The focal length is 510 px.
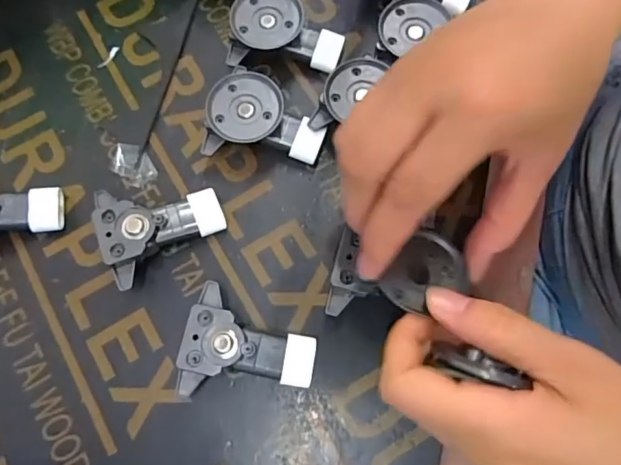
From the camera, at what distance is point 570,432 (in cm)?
17.7

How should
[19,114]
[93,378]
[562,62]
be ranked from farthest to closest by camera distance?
[19,114] > [93,378] > [562,62]

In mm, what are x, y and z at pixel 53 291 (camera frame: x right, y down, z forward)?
(-147, 34, 289)

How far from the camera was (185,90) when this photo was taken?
320mm

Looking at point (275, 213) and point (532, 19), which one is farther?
point (275, 213)

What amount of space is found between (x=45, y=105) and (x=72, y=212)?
0.08m

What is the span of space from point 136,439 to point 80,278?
9.5cm

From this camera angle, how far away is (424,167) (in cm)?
18.8

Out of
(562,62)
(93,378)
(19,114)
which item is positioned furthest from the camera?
(19,114)

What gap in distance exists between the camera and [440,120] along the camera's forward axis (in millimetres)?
183

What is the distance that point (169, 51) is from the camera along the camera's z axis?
328 millimetres

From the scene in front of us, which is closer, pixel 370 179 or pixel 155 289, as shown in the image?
pixel 370 179

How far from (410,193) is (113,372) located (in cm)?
18.9

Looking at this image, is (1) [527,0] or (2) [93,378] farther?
(2) [93,378]

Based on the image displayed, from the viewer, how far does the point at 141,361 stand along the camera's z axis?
27.5cm

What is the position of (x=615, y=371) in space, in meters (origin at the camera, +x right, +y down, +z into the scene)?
(0.112, 0.051, 0.187)

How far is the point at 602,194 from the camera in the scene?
0.35 metres

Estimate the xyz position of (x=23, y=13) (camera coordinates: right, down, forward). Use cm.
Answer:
(-19.5, -14.9, 34.4)

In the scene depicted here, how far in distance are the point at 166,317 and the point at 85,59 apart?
7.12 inches

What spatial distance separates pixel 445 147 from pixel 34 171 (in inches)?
9.89

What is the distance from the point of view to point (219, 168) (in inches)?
11.98

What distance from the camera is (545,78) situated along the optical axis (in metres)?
0.18

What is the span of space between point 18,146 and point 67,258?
82 millimetres
